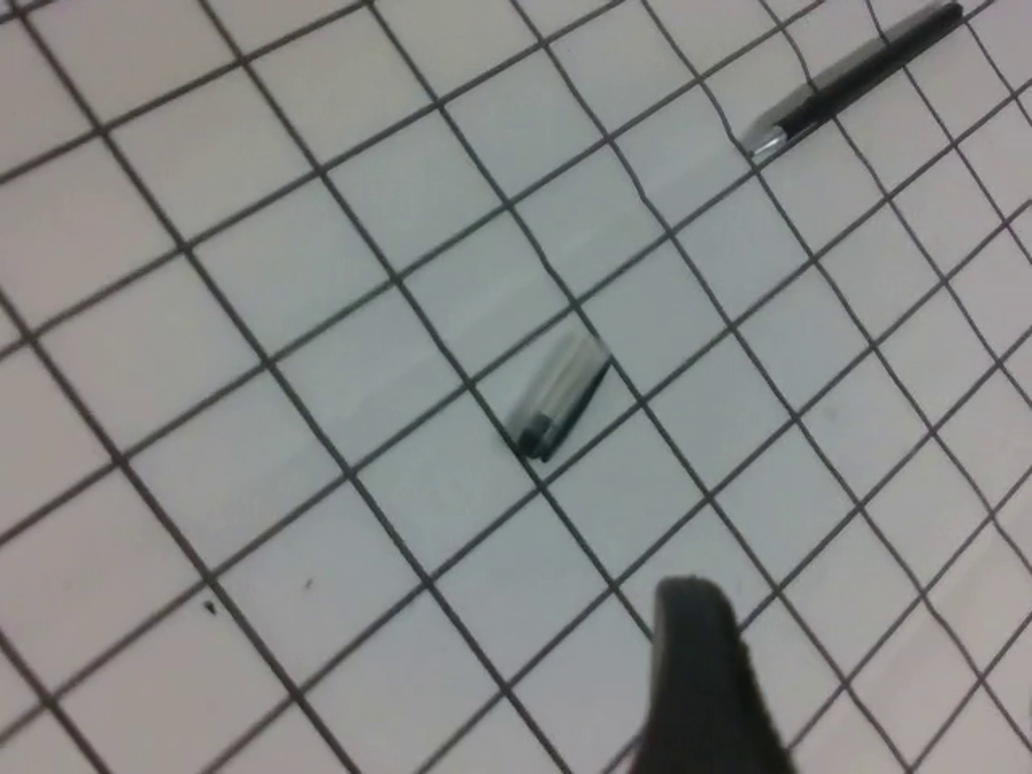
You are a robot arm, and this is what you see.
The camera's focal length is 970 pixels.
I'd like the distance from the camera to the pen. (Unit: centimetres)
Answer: 44.3 centimeters
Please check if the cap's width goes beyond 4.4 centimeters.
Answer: no
